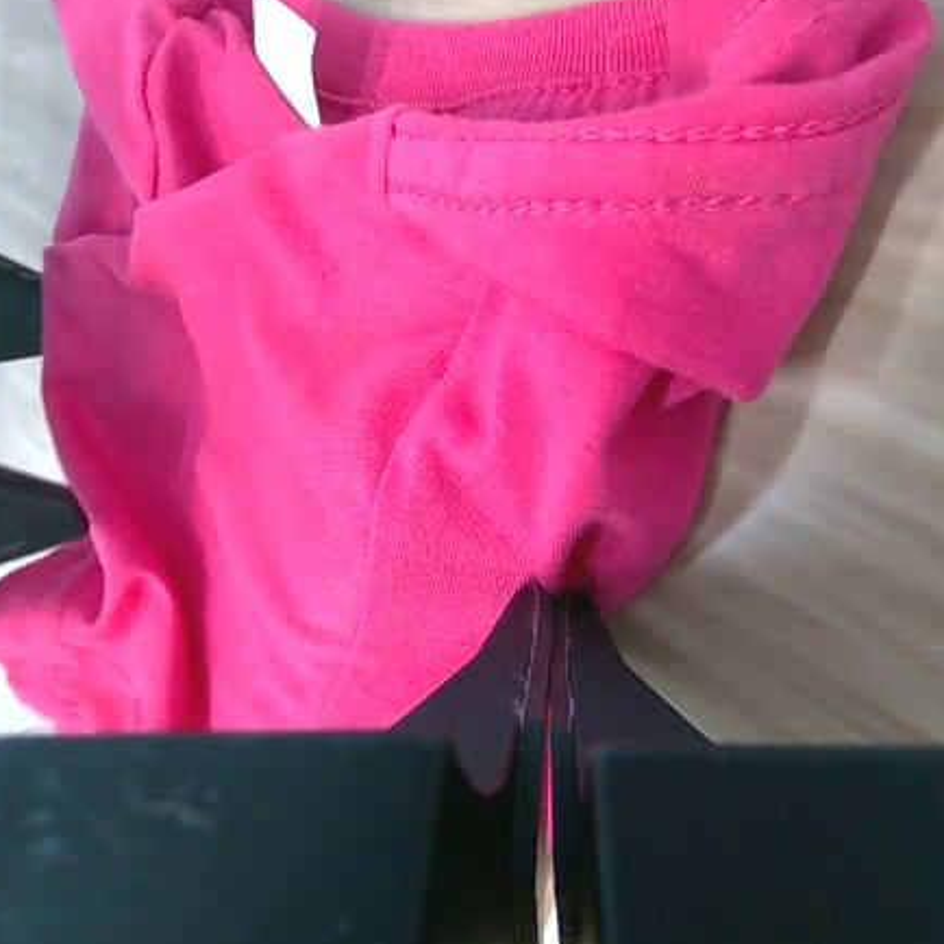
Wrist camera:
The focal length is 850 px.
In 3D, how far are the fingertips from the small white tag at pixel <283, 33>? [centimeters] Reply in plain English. The gap from the gripper tips to the small white tag at pixel <283, 33> is around 11.9cm.
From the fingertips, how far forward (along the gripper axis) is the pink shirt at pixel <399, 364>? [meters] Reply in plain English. Moving straight along its axis, the tool tip reaches the level of the pink shirt at pixel <399, 364> after 0.031m.
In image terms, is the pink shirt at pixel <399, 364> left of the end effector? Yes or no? Yes.
